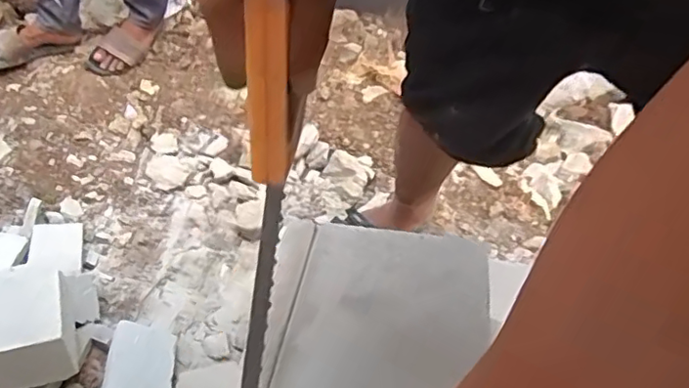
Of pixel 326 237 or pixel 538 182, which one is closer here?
pixel 326 237

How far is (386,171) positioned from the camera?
51.91 inches

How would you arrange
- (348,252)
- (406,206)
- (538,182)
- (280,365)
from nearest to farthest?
(280,365) < (348,252) < (406,206) < (538,182)

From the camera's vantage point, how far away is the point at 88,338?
90.7 centimetres

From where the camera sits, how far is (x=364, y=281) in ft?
1.797

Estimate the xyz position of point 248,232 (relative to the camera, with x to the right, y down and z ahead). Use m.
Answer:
(-0.195, 0.077, 1.139)

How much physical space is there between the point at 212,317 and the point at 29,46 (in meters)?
0.983

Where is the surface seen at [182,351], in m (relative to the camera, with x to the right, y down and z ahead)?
(-0.275, 0.267, 0.924)

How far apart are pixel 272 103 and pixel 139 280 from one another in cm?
84.8

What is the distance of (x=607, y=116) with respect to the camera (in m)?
1.519

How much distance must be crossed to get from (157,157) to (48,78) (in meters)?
0.473

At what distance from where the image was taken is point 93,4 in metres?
1.694

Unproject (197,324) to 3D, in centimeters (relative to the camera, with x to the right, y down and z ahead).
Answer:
(-26.0, 23.2, 97.6)

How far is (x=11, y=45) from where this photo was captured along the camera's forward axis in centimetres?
144.6

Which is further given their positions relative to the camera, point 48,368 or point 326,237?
point 48,368

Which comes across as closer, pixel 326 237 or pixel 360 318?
pixel 360 318

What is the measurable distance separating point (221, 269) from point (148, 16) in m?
0.781

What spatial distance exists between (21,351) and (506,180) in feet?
3.300

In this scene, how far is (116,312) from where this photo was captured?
996 mm

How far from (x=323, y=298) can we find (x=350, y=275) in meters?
0.039

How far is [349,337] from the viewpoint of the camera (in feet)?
1.648

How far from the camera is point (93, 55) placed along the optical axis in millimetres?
1485

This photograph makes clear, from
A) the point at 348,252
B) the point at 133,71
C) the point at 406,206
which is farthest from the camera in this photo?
the point at 133,71
